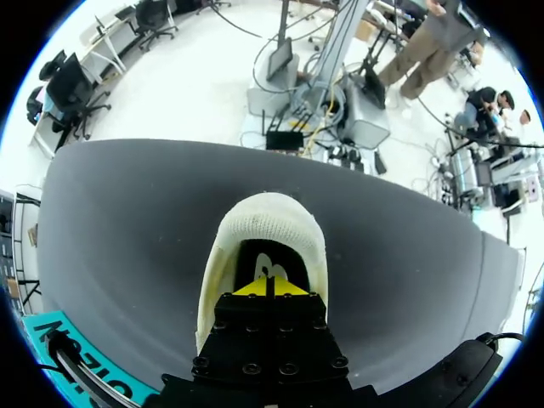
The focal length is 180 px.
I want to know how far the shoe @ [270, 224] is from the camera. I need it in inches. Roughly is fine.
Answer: 4in
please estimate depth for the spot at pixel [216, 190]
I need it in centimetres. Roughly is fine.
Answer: 18cm
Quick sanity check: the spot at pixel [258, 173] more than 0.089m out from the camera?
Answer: Yes
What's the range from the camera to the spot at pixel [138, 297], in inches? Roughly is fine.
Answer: 6in
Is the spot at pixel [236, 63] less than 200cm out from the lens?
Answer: Yes
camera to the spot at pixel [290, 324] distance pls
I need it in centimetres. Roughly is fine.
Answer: 7cm
